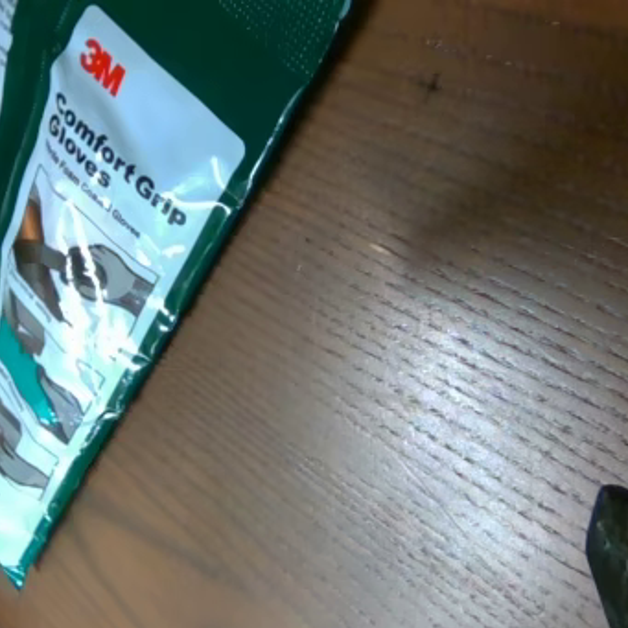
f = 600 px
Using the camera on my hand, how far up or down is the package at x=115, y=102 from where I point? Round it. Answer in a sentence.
To line the gripper up with the package at x=115, y=102 in its own frame, it must move 6 centimetres up.
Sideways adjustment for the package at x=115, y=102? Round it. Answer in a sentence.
Measured left/right from the fingertips, the package at x=115, y=102 sits 4 centimetres to the left.
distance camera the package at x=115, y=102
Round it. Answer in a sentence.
From the lens, the package at x=115, y=102 is about 16 centimetres away.
